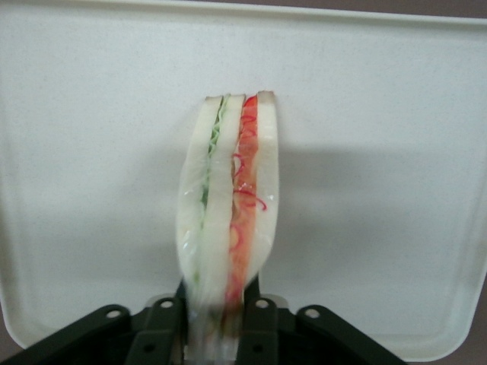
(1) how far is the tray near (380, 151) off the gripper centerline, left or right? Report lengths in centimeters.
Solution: Roughly 10.9 cm to the right for the tray near (380, 151).
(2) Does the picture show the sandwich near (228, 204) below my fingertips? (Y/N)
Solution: N.
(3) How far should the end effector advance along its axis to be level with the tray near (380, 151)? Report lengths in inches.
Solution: 2.3 in ahead.
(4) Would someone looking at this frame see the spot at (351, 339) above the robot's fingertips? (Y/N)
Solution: N.
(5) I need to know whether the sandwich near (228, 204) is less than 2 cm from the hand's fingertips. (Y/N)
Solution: N
